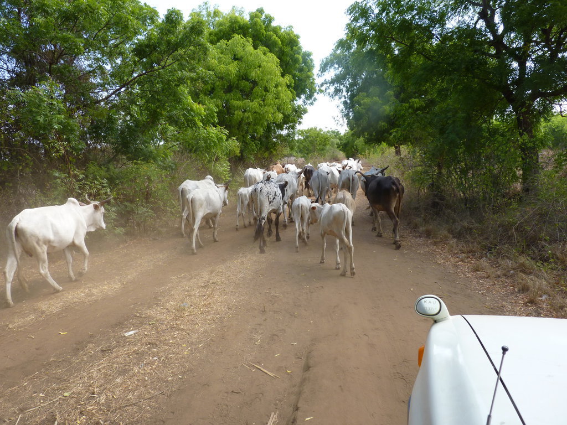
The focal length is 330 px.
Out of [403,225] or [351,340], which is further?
[403,225]

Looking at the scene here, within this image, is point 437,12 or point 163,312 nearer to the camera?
point 163,312

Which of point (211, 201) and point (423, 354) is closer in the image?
point (423, 354)

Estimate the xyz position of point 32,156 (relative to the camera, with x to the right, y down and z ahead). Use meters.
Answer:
(-5.96, -1.32, 7.81)

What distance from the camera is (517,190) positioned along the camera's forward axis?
27.3ft

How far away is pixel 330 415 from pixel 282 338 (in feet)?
4.69

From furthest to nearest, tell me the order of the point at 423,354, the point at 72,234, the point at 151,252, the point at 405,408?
the point at 151,252, the point at 72,234, the point at 405,408, the point at 423,354

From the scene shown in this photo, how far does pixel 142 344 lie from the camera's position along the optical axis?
4211mm

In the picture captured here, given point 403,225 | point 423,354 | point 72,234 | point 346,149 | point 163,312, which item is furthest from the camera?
point 346,149

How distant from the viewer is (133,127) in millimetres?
9297

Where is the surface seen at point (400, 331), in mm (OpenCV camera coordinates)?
(1536, 1565, 4336)

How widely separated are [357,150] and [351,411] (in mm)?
27474

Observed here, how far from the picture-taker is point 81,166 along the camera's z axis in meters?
8.86

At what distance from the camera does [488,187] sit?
8.31m

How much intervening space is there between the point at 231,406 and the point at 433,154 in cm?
867

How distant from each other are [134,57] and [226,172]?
7.47m

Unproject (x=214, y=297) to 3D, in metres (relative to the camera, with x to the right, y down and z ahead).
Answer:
(-1.18, 1.45, 5.61)

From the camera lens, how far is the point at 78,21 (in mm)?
7688

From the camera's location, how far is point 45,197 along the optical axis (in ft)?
25.7

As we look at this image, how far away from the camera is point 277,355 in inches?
156

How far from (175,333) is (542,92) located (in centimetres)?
879

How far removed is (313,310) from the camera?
5035 mm

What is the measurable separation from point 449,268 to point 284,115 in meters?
17.1
